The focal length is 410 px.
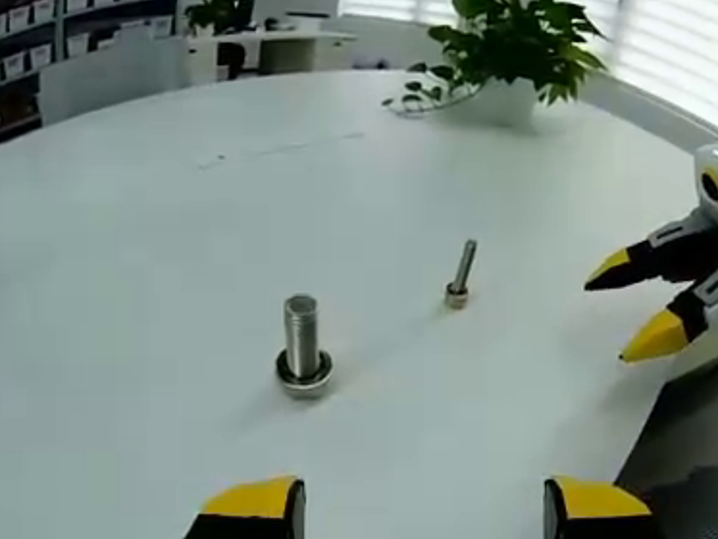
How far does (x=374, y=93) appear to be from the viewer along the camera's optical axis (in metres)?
0.987

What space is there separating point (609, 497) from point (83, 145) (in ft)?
2.826

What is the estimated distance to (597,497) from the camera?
3.02 inches

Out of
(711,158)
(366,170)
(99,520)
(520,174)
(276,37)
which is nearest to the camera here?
(99,520)

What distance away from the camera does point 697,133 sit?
5.418ft

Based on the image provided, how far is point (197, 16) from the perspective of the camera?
7.847ft

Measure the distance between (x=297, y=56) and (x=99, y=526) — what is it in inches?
131.17

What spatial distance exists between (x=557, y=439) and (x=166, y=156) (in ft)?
2.005

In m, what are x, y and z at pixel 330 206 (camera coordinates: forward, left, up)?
(0.454, 0.033, 0.070)

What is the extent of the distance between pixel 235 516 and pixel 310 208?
1.271ft

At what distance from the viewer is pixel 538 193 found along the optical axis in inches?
22.08

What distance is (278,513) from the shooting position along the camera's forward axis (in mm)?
82

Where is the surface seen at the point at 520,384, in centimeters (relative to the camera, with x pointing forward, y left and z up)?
(26.7, -11.5, -8.2)

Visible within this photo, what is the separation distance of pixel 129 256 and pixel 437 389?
1.009ft

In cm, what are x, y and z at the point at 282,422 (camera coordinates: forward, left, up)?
(23.2, 4.8, -9.1)

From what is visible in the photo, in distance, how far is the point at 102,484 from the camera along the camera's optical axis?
0.180 meters

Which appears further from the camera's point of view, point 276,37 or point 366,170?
point 276,37

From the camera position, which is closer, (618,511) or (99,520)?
(618,511)

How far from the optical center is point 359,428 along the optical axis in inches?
9.17

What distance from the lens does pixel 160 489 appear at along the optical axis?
0.607 feet

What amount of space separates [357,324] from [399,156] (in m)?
0.375

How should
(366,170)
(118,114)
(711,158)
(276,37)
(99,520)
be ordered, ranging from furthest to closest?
(276,37)
(118,114)
(366,170)
(711,158)
(99,520)

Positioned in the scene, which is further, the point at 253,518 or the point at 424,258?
the point at 424,258
